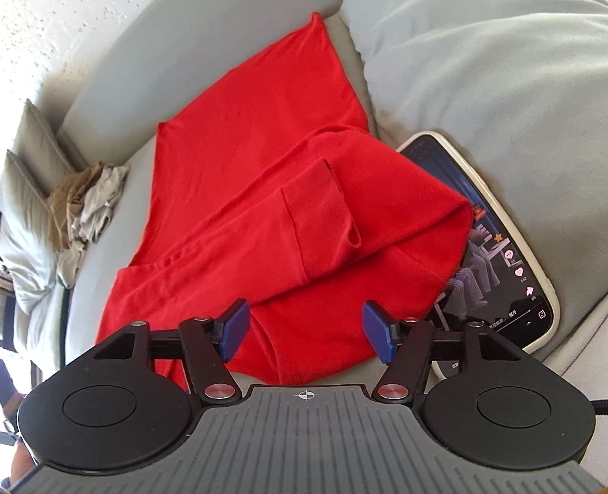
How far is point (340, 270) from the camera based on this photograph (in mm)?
202

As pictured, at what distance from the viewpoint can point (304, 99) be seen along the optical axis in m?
0.33

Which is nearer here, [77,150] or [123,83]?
[123,83]

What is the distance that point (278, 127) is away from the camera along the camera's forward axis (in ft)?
1.10

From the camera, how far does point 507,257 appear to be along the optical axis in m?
0.14

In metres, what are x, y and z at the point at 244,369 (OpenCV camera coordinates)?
(-0.046, 0.096, 0.213)

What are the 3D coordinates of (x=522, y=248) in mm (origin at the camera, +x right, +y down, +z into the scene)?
(125, 2, 135)

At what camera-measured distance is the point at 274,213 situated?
0.818ft

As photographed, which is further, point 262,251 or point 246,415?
point 262,251

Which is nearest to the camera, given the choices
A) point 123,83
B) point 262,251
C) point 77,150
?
point 262,251

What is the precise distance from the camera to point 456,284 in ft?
0.53

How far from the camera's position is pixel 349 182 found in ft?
0.71

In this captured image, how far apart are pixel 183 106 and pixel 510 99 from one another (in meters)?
0.63

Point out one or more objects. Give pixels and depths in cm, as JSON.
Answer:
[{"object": "half-folded shirt", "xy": [264, 180], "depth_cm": 28.8}]

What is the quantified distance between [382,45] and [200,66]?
414 millimetres

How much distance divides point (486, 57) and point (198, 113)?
482 mm

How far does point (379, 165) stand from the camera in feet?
0.66

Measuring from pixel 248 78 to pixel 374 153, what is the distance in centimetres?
34.6
